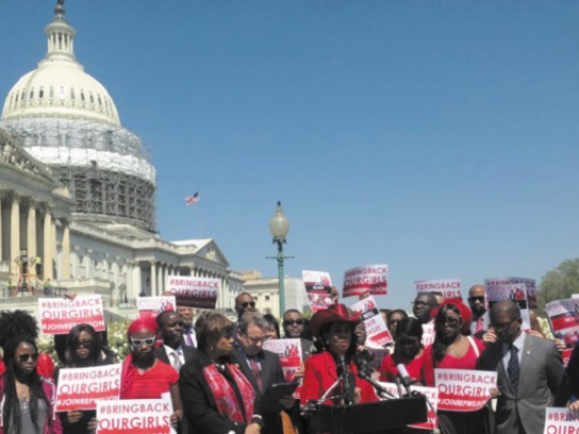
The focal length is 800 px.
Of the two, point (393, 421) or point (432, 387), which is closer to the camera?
point (393, 421)

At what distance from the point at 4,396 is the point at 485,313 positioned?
22.7 feet

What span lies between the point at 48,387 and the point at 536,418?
437 cm

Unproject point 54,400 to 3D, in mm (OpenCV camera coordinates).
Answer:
(-2087, 1633, 7064)

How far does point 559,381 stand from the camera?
7326 mm

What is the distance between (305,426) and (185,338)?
4189 mm

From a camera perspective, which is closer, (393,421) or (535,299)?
(393,421)

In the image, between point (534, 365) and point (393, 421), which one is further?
point (534, 365)

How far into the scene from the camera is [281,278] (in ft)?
68.0

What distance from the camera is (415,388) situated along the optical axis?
6.95 m

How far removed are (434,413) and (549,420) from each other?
902mm

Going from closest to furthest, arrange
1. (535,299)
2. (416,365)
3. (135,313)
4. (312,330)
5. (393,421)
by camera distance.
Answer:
1. (393,421)
2. (312,330)
3. (416,365)
4. (535,299)
5. (135,313)

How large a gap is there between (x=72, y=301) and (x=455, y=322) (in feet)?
18.3

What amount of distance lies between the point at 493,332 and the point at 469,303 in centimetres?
376

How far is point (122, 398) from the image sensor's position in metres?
7.40

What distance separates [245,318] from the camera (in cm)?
766

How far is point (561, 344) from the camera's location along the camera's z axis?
8.54 meters

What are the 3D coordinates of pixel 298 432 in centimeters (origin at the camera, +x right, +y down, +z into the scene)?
(8, 195, 720)

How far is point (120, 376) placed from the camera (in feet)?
24.6

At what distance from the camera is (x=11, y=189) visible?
57576 mm

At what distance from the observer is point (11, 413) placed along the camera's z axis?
6558 millimetres

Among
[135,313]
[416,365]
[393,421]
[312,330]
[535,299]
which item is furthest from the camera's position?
[135,313]

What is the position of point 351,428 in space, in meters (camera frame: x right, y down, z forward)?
(0.43, 1.46, 5.52)
